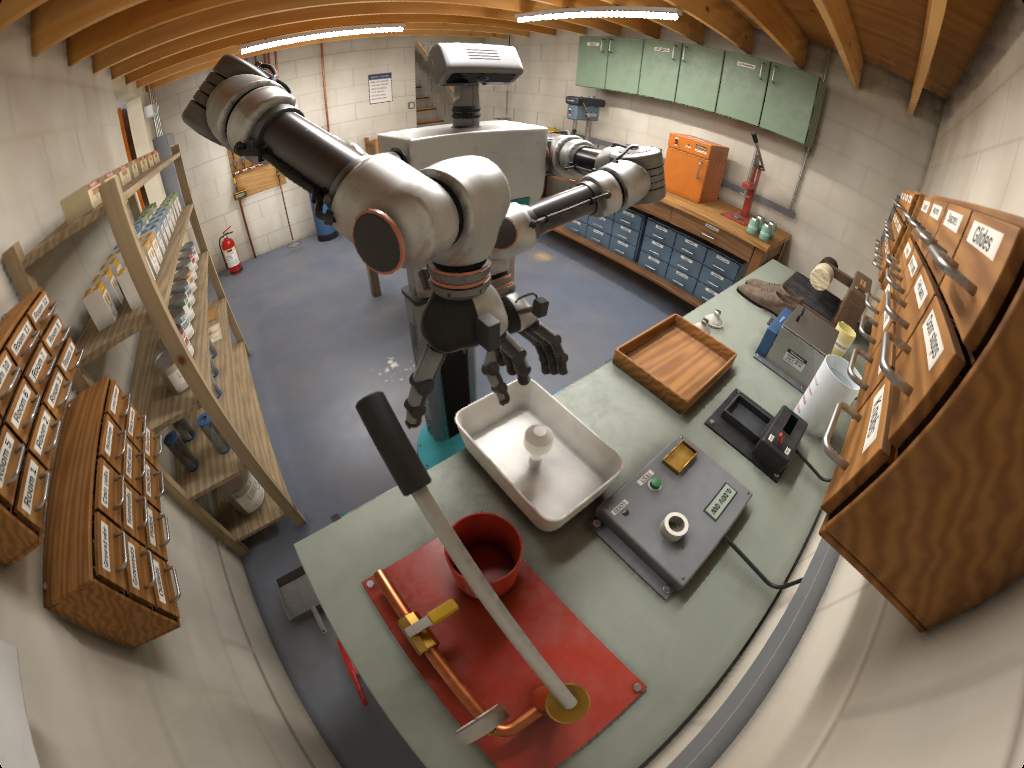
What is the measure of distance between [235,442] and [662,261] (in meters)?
2.821

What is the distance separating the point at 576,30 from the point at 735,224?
2.380m

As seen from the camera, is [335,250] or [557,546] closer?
[557,546]

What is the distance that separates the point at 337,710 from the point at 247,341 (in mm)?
2488

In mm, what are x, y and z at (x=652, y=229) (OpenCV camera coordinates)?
(1041, -1145, 2565)

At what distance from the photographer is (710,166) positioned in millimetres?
2099

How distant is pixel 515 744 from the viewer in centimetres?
39.1

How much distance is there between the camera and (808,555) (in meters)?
0.573

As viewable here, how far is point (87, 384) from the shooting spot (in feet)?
1.897

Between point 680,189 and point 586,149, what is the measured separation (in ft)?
6.866

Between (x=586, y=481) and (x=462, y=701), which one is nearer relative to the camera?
(x=462, y=701)

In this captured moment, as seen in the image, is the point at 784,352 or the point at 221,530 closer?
the point at 784,352

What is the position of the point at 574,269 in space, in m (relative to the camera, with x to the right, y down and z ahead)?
(0.545, -0.998, 3.224)

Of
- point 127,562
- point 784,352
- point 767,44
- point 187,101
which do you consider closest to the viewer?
point 127,562

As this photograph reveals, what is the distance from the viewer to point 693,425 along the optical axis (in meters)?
0.861

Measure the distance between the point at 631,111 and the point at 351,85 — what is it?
2.856 metres

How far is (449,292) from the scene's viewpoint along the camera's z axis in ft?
1.121

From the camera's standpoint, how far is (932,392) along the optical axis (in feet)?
0.453

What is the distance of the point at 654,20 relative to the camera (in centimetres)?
152.0

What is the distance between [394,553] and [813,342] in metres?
1.225

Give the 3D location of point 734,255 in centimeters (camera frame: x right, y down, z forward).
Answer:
(151.8, -87.7, 222.3)

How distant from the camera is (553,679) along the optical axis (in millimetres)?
299

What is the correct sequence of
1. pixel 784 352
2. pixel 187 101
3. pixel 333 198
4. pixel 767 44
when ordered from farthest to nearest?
pixel 187 101
pixel 767 44
pixel 784 352
pixel 333 198
